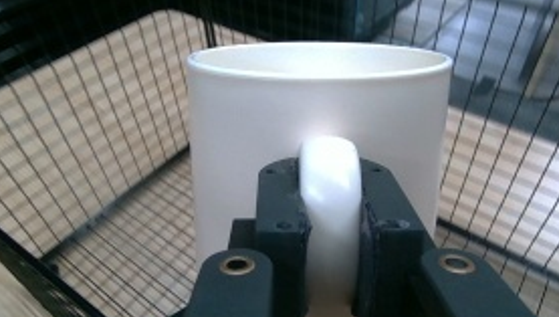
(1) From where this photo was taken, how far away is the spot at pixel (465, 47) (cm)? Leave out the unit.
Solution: 158.1
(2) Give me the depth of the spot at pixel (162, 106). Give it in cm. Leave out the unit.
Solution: 44.1
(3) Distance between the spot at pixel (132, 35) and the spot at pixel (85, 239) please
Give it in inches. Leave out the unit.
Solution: 12.9
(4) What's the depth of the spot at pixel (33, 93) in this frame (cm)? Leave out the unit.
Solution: 47.4
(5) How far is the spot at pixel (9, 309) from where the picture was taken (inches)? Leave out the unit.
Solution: 11.0
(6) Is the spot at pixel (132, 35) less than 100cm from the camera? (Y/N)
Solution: Y
